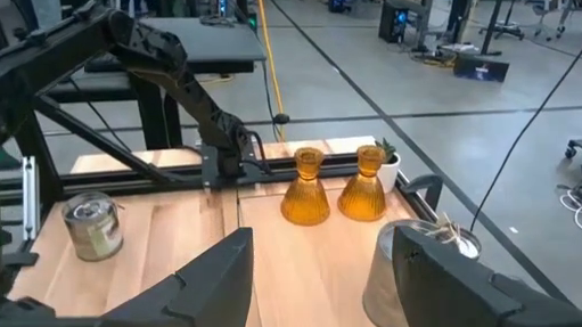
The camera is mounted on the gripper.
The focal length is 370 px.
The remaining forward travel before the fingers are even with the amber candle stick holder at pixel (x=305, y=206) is 36 cm.
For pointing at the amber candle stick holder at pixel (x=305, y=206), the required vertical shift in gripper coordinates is down.
